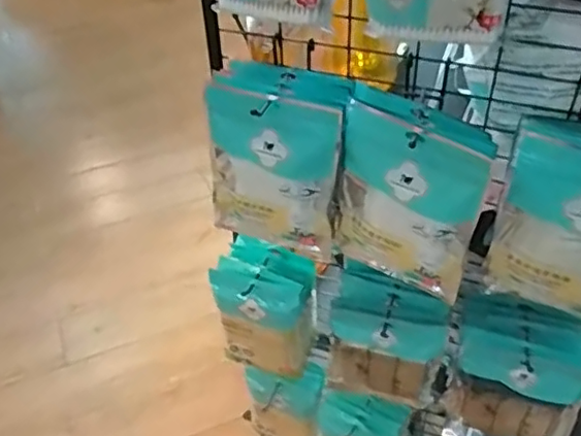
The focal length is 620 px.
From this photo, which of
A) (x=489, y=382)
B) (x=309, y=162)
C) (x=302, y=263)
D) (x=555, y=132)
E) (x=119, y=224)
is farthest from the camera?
(x=119, y=224)

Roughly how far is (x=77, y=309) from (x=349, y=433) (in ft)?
3.555

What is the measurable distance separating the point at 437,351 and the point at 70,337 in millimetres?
1225

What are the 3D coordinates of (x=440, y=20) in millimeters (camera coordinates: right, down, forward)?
(108, -143, 440)

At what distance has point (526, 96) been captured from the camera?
55.0cm

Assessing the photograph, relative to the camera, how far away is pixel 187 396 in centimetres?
147.6

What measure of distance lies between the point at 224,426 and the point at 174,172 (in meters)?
1.006

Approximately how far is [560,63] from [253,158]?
0.911 feet

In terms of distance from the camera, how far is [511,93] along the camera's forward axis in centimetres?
55.8

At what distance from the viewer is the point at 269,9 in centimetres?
50.8

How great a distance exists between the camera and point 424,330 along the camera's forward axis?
2.168ft

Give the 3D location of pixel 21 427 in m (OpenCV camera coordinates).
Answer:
(-0.612, 0.474, 1.443)

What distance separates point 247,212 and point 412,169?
0.180 meters

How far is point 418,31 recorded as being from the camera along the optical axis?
453 mm

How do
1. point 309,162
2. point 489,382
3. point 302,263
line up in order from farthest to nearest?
1. point 302,263
2. point 489,382
3. point 309,162

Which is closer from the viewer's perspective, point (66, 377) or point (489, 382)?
point (489, 382)

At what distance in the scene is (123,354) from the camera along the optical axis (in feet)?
5.203

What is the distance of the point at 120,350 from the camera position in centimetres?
159.5

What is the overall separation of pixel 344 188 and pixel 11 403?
1.249 m

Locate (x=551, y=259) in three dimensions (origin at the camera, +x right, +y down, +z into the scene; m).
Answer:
(0.223, 0.035, 0.533)

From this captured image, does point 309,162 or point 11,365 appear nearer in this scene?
point 309,162

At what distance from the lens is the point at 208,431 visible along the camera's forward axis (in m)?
1.412

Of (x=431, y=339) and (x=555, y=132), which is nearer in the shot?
(x=555, y=132)
